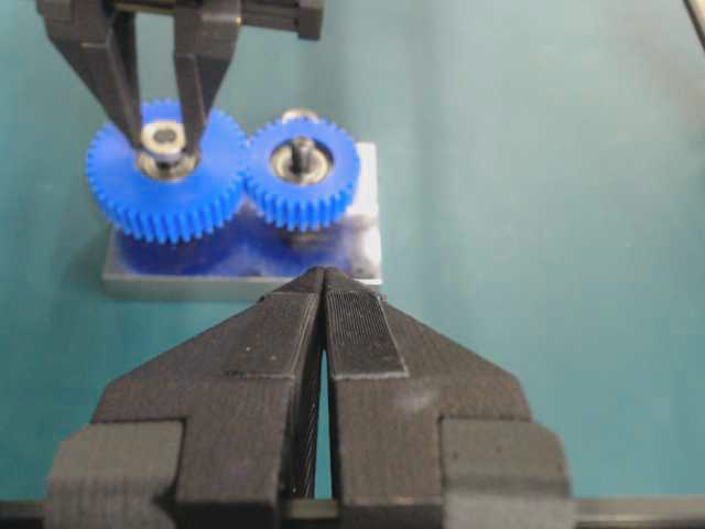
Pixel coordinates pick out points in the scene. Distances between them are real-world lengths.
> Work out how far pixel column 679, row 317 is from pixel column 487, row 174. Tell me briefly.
It's about 143 mm.
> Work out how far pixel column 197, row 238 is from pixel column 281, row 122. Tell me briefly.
It's about 79 mm.
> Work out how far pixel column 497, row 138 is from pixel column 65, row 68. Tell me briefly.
It's about 303 mm.
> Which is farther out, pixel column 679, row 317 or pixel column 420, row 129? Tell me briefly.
The more distant is pixel column 420, row 129.
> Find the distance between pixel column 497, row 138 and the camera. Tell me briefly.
472 mm.
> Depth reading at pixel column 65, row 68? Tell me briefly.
Its depth is about 489 mm.
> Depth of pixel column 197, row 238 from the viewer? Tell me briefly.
392 mm, roughly.
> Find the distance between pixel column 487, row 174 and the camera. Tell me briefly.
Approximately 453 mm.
